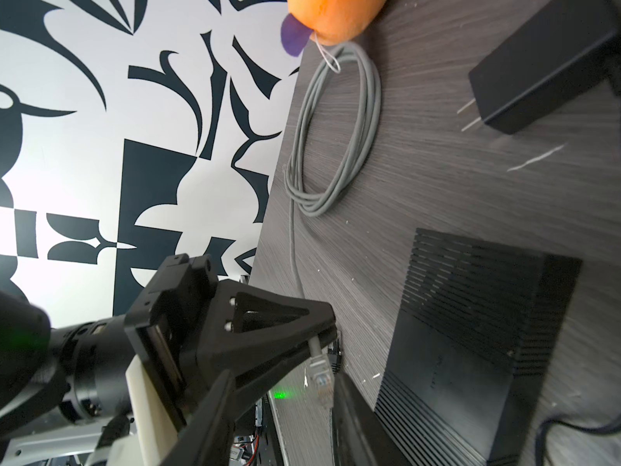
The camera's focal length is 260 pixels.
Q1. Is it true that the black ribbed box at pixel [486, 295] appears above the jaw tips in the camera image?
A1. yes

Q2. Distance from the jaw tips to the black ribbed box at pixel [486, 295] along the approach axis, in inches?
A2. 1.4 in

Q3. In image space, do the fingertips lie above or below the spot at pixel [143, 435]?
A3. above

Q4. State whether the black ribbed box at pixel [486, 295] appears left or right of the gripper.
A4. right

